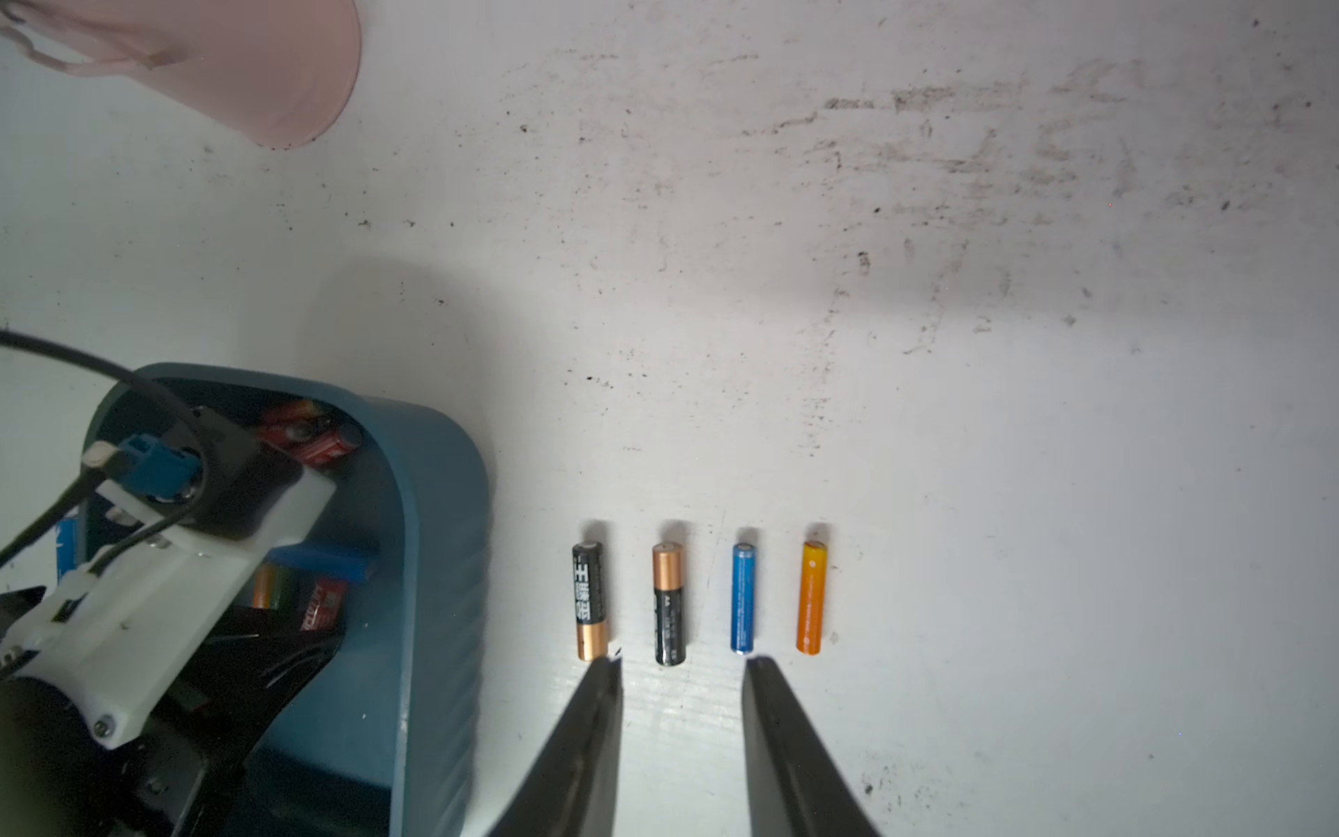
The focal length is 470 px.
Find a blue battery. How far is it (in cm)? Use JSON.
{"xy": [746, 556], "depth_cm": 20.0}
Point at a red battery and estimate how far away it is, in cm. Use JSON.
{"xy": [328, 597], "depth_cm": 24.1}
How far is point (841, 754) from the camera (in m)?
0.20
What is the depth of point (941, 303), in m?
0.19
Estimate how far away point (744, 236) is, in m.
0.20
